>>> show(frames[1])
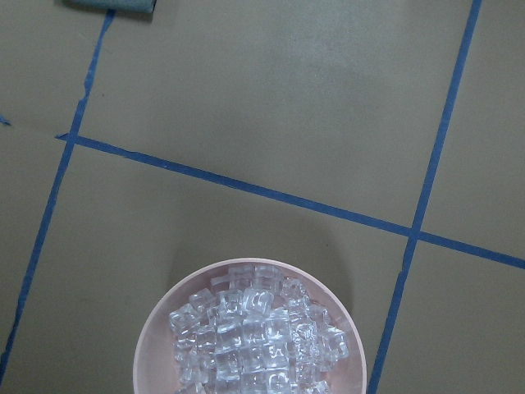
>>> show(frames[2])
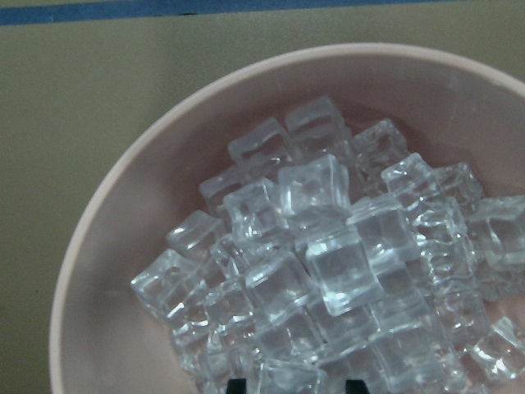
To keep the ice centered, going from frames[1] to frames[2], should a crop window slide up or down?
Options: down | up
up
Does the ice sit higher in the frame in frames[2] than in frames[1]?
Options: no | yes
yes
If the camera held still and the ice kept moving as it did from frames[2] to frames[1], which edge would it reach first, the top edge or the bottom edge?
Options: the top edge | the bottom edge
the bottom edge
